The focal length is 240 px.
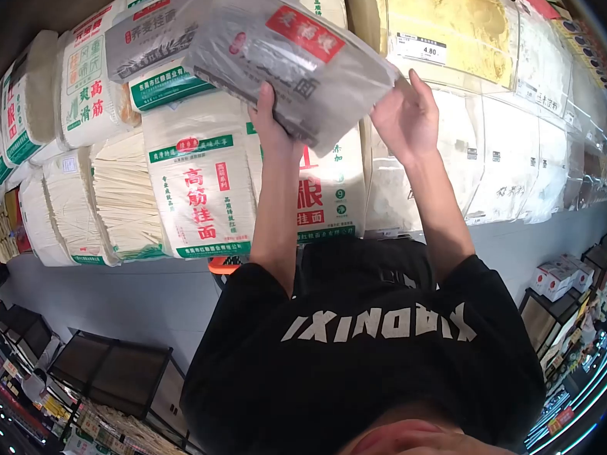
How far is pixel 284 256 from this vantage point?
388 mm

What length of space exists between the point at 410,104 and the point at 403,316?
0.273m

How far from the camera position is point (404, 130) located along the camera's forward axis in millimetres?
273

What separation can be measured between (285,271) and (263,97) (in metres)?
0.276

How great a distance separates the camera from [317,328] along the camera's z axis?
0.892 feet

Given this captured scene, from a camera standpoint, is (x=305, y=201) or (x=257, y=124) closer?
(x=257, y=124)

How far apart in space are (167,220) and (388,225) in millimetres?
556

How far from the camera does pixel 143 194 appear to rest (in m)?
0.497

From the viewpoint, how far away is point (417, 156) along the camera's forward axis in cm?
28.0

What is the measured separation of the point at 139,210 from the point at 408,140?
614mm

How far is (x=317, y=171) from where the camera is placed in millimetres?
468

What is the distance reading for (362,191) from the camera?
494mm

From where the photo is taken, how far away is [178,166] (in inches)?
17.53

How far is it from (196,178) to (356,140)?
342mm

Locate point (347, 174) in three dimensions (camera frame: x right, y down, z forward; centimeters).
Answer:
(9.0, -10.7, 47.1)

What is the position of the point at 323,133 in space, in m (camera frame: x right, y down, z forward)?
(0.027, -0.121, 0.290)

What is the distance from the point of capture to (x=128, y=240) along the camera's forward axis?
539 mm

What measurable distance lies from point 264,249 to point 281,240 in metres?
0.030

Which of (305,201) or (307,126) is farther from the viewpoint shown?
(305,201)

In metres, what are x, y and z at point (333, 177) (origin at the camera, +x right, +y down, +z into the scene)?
(0.061, -0.102, 0.473)
